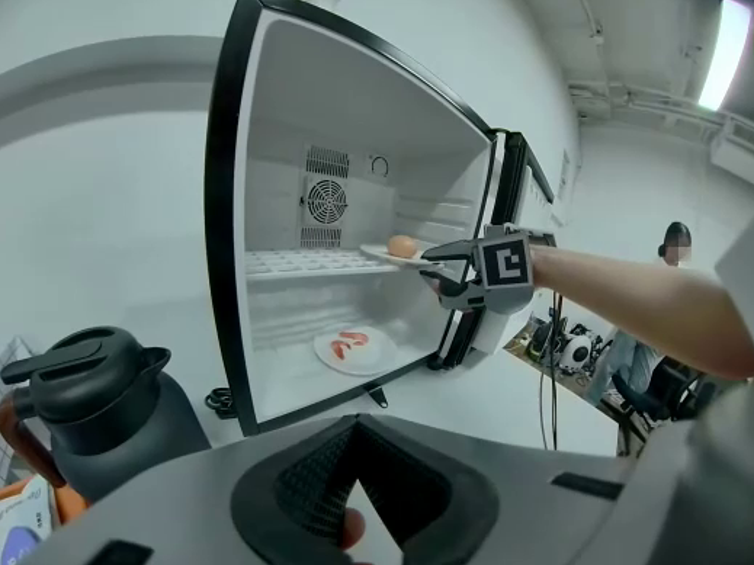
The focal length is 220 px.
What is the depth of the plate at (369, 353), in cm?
42.1
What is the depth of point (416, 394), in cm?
40.4
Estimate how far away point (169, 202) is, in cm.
49.8
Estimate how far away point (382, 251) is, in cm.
39.3
